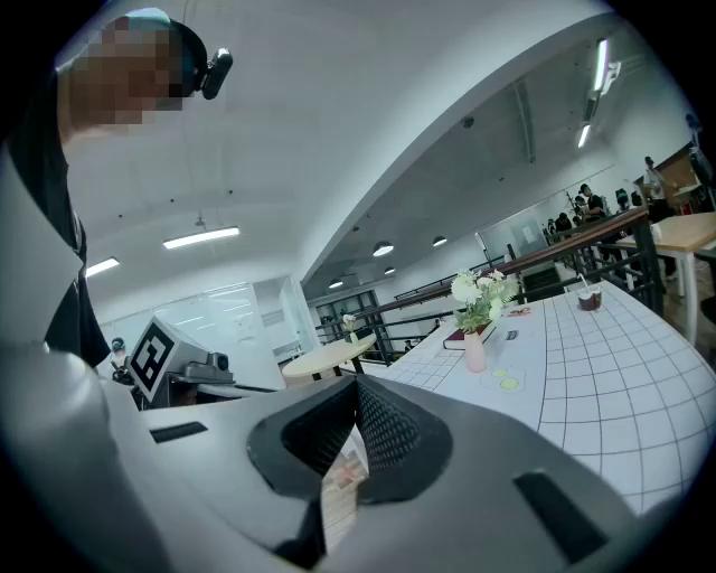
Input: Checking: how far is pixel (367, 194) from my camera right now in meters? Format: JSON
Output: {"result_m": 1.65}
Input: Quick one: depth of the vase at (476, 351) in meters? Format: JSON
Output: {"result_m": 0.43}
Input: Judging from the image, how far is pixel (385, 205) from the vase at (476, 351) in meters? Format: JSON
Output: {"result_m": 3.93}
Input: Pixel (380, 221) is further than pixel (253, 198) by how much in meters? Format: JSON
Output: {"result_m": 1.68}
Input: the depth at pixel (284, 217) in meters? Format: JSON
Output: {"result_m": 3.24}
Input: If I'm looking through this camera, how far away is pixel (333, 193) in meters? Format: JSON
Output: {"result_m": 2.13}
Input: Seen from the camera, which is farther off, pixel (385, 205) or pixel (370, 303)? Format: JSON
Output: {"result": "pixel (370, 303)"}
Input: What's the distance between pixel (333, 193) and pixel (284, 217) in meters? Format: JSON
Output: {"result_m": 1.65}
